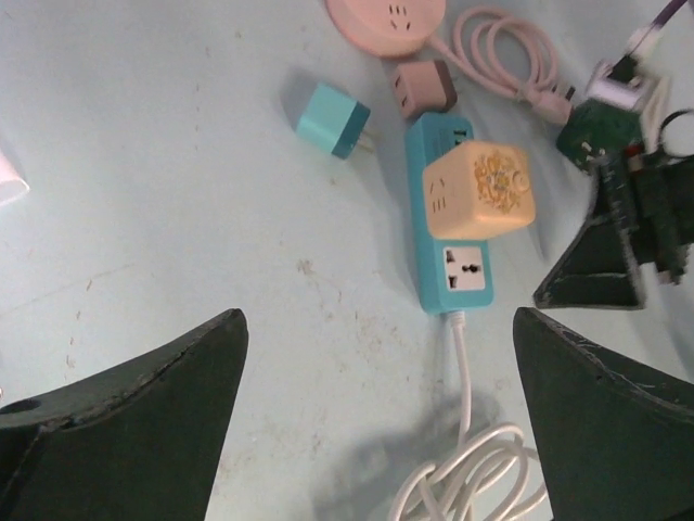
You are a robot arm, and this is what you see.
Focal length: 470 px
> If only the right half of the picture were kept, would the teal power strip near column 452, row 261 be cropped out?
no
> Should a centred tool travel towards or away from the left side of the frame to grab the teal power strip?
away from
